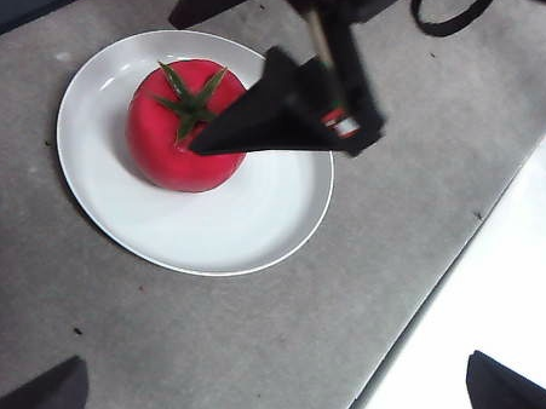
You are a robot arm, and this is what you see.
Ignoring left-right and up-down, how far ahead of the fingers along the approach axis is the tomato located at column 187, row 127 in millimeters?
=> 230
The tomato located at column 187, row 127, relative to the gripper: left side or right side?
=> left
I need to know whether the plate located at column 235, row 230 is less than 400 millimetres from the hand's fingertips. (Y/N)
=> Y
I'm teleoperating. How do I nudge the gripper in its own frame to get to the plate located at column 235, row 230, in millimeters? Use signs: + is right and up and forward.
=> -31, -55, 245
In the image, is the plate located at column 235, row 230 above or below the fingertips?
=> above
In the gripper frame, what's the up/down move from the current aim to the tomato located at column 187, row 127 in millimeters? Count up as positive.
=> 16
